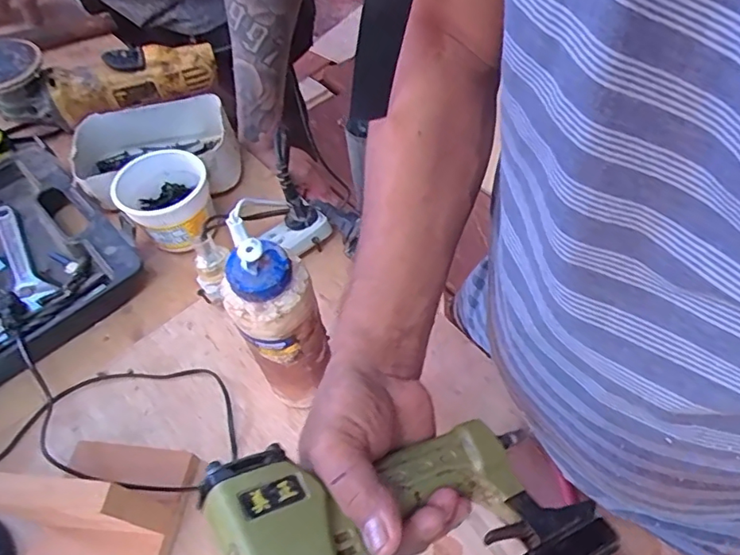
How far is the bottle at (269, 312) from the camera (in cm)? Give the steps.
Opposite edges: (237, 243), (319, 383)
Actual size ≈ 12.8 cm
Size in pixels = √((319 - 237)² + (383 - 243)²) = 162 px
Focal length ≈ 540 px
Depth = focal length × actual size / size in pixels = 540 × 12.8 / 162 = 42.7 cm
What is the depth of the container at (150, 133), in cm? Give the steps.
Opposite edges: (71, 169), (236, 139)
Actual size ≈ 20.4 cm
Size in pixels = √((236 - 71)² + (169 - 139)²) = 168 px
Depth = focal length × actual size / size in pixels = 540 × 20.4 / 168 = 65.6 cm
